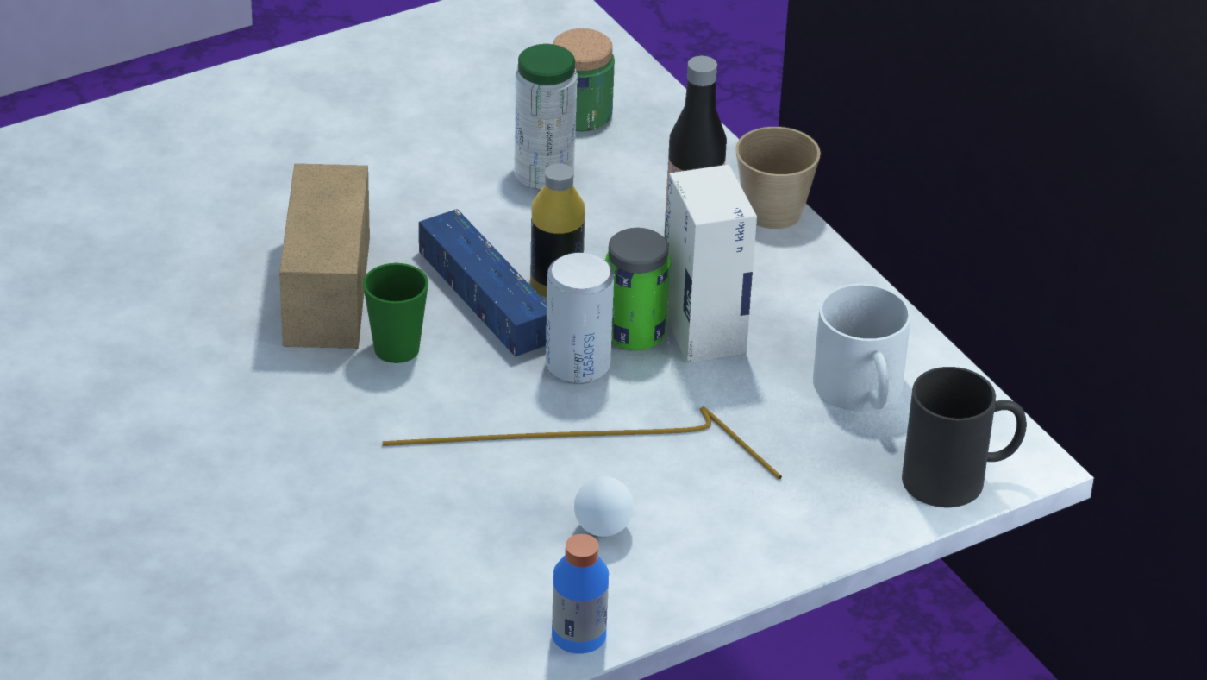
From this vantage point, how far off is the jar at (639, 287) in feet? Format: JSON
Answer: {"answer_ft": 10.1}
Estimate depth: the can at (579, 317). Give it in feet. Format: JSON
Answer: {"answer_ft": 10.0}
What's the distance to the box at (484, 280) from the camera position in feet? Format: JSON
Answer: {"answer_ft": 10.4}
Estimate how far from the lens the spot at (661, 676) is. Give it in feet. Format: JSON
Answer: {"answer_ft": 12.7}
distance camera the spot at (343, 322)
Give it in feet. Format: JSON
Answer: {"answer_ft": 10.2}
